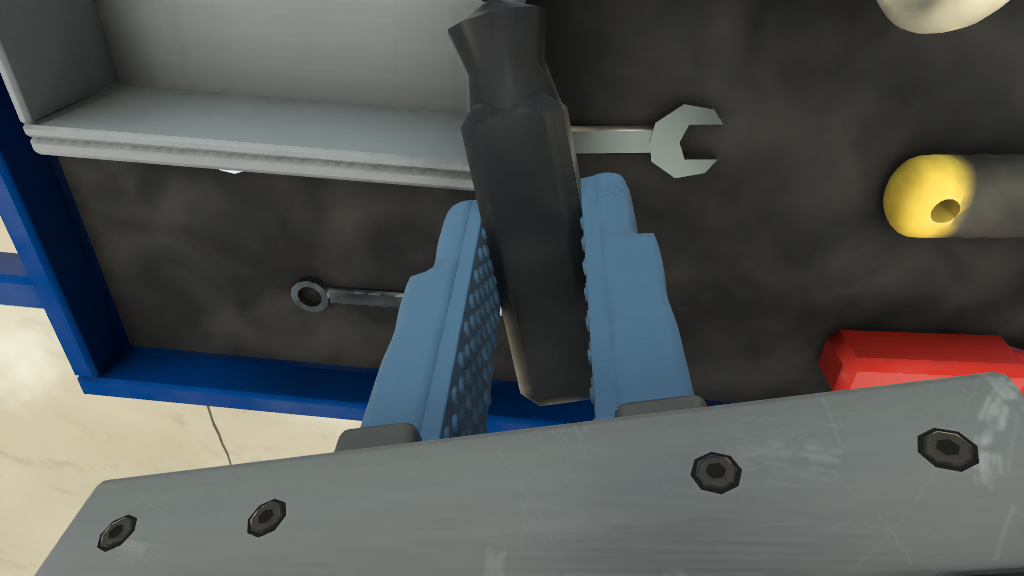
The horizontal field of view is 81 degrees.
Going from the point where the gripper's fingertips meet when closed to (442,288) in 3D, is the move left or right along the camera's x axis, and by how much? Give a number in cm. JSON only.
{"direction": "left", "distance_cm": 2.1}

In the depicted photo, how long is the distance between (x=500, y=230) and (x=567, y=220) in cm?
1.5

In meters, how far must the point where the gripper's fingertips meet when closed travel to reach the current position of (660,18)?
0.094

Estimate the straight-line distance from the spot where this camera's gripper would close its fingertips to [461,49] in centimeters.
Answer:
4.5

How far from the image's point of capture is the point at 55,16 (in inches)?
7.49

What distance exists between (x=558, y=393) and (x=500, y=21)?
0.274 ft

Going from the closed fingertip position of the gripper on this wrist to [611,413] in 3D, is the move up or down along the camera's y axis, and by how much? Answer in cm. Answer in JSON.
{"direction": "down", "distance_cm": 3.5}

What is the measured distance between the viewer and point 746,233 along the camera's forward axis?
0.240m

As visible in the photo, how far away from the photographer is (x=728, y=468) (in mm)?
60

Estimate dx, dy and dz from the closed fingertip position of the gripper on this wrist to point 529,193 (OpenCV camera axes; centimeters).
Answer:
(-0.4, -0.4, -2.1)

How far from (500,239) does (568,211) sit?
16 millimetres

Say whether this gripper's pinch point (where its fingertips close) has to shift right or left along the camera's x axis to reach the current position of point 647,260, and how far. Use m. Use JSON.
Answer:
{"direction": "right", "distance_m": 0.017}

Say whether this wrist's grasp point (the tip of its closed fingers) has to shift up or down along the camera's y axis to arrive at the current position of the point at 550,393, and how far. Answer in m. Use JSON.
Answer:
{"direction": "down", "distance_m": 0.042}

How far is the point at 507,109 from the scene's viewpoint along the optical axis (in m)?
0.130

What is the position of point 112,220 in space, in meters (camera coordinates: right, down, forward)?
(-0.171, -0.029, 0.259)

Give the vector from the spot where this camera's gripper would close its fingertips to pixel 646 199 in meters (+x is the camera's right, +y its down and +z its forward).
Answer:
(0.045, -0.017, 0.081)

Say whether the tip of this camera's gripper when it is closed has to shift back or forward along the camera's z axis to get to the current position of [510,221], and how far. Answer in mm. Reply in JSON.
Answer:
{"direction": "back", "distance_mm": 19}

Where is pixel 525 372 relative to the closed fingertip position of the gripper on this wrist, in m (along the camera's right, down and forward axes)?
(-0.004, 0.037, -0.009)

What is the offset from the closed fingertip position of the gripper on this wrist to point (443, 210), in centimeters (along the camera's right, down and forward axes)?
(-3.5, -1.4, 9.1)

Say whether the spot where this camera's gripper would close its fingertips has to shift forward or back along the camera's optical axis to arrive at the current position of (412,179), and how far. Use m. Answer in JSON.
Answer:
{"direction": "forward", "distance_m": 0.032}
